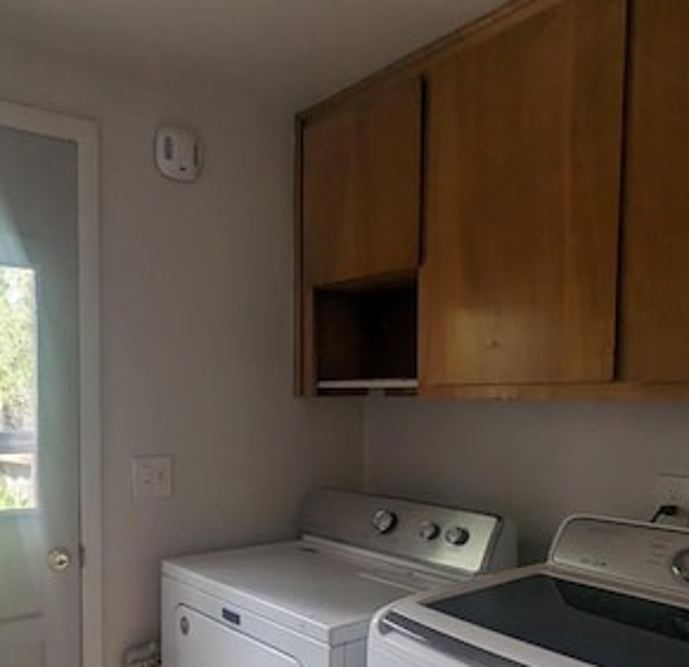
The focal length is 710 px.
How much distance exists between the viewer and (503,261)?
171 centimetres

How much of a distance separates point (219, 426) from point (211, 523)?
1.03ft

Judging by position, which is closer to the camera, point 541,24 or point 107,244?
point 541,24

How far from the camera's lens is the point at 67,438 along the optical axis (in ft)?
7.22

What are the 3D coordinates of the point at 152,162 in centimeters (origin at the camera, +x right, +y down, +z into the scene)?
(-54, -48, 239)

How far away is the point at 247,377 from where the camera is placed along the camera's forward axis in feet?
8.13

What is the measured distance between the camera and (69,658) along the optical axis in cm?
214

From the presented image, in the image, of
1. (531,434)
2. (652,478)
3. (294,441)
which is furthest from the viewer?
(294,441)

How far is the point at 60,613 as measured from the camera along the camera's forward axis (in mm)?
2144

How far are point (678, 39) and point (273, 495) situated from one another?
1.80m

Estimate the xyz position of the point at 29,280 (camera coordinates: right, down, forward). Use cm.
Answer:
(-83, -12, 220)

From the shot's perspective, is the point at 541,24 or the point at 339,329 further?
the point at 339,329

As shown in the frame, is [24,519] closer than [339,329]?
Yes

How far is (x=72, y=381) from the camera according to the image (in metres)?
2.22

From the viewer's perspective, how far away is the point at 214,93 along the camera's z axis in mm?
2493

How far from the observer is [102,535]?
2.22 metres

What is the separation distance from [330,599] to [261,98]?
5.33 ft

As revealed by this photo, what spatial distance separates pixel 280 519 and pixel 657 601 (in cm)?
143

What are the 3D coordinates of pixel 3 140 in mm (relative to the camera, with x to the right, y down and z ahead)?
(-863, -477, 2202)

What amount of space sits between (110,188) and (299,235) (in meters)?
0.57

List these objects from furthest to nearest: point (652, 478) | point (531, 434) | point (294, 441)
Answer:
point (294, 441), point (531, 434), point (652, 478)

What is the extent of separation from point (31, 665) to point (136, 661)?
0.27 m

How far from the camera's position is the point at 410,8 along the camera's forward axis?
1.89 metres
